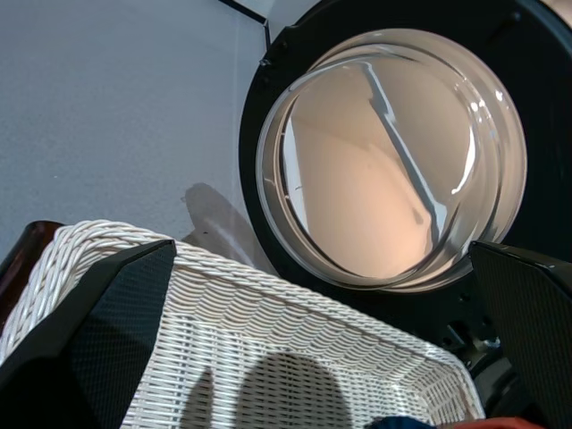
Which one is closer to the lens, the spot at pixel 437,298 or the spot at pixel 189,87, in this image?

spot at pixel 437,298

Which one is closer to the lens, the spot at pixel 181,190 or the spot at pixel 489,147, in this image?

spot at pixel 489,147

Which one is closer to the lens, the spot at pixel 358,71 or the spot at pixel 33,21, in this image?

spot at pixel 358,71

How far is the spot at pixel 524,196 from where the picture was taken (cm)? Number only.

31.0

